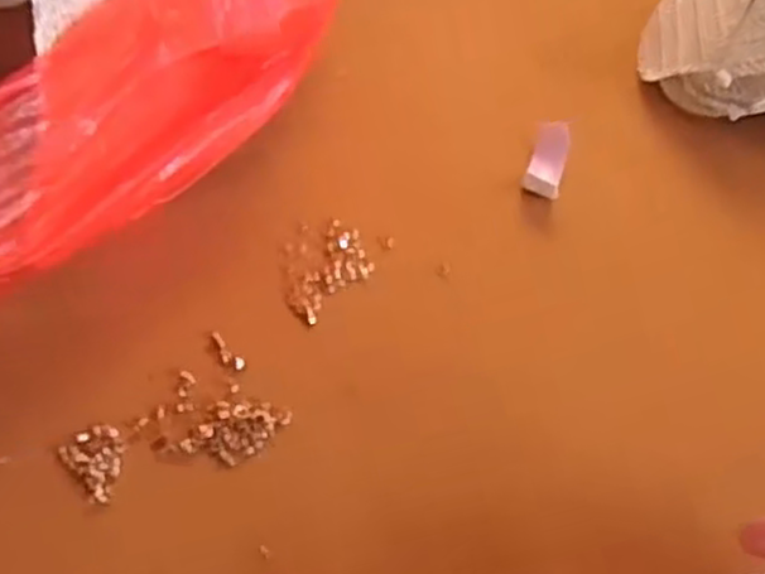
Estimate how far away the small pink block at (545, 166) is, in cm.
49.8
